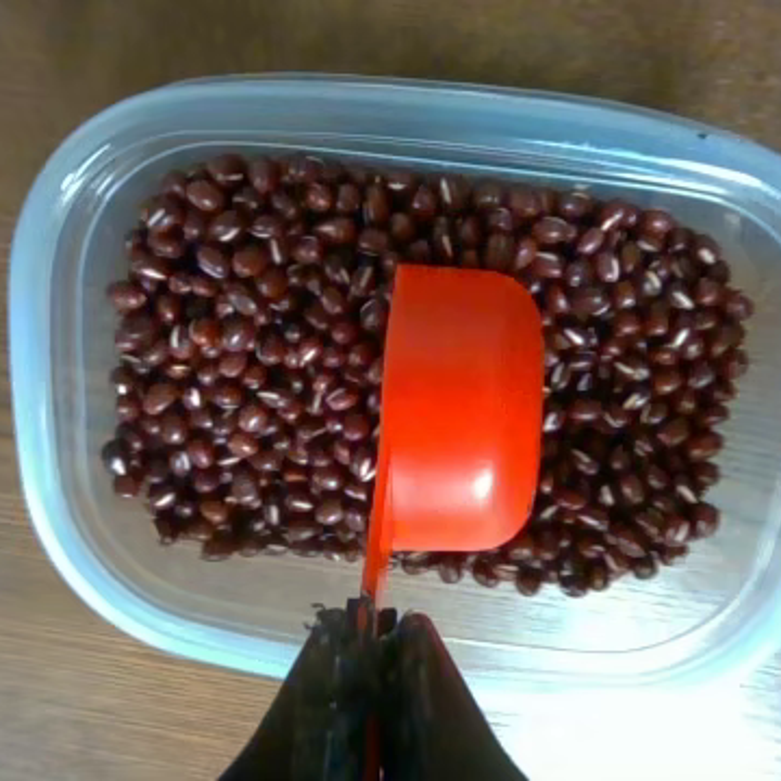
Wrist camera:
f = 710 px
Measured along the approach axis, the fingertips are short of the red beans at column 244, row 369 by 6.8cm.
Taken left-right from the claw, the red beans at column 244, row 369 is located 3.1cm to the left.
